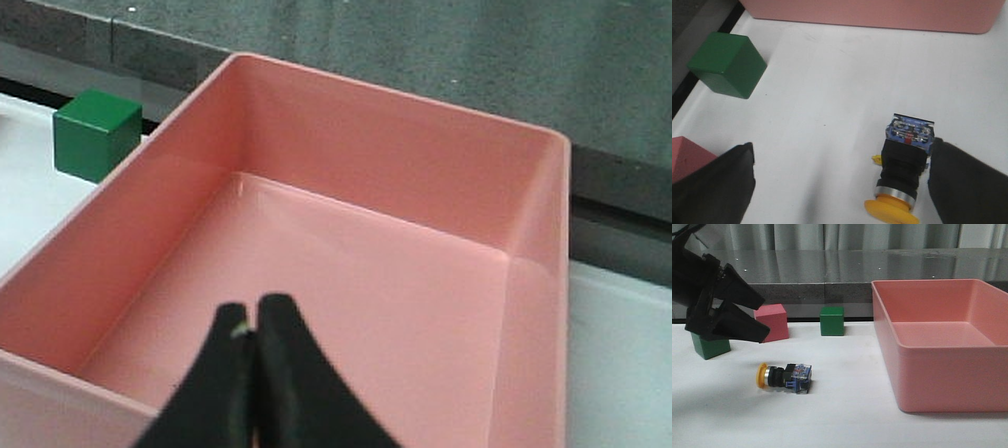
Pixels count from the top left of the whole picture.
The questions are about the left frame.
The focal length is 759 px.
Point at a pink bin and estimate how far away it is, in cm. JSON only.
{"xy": [502, 306], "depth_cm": 50.0}
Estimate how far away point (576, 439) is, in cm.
42.1
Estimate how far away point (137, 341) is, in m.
0.43
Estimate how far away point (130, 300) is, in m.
0.46
